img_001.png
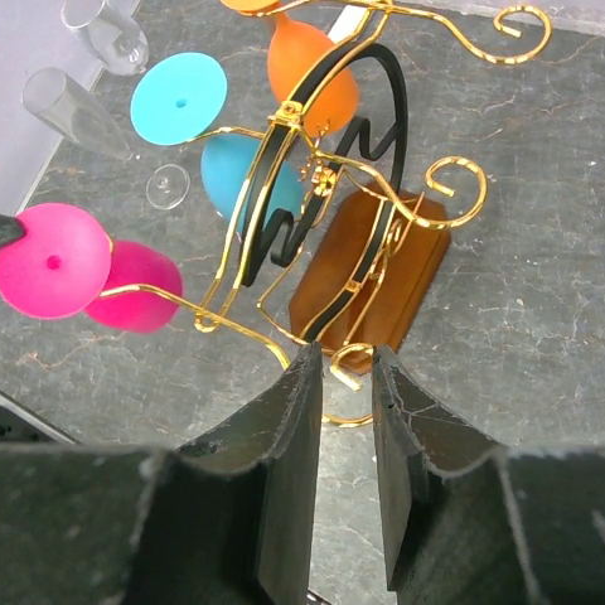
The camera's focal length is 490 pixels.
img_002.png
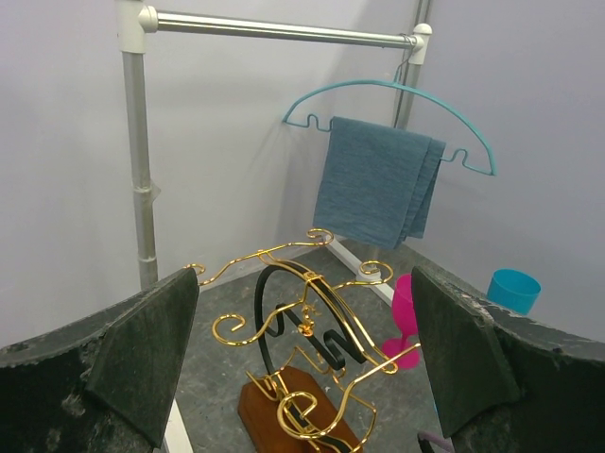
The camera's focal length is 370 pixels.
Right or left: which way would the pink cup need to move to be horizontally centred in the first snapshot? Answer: Right.
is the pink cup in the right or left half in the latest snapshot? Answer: Right.
